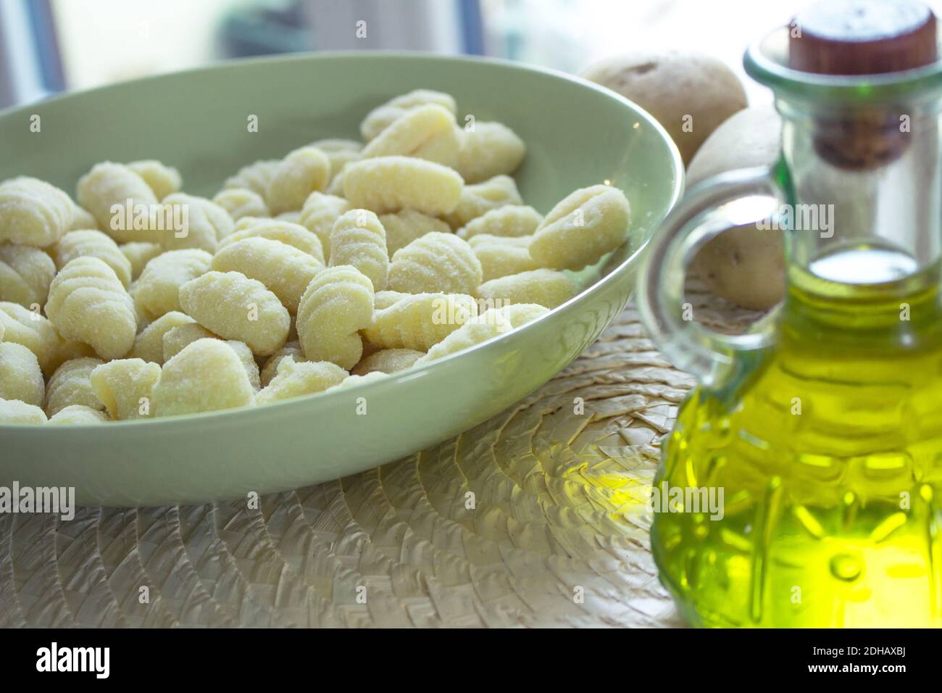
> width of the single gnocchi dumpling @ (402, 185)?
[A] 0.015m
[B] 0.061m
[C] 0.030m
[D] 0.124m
A
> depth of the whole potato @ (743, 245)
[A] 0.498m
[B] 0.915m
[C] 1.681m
A
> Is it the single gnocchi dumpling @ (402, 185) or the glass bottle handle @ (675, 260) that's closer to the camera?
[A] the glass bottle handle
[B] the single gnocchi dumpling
A
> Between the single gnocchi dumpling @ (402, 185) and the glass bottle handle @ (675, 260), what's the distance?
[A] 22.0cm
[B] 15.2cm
B
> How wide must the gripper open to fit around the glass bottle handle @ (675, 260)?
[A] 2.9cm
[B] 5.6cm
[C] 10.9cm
A
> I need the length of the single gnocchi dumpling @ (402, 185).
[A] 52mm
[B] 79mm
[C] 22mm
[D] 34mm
D
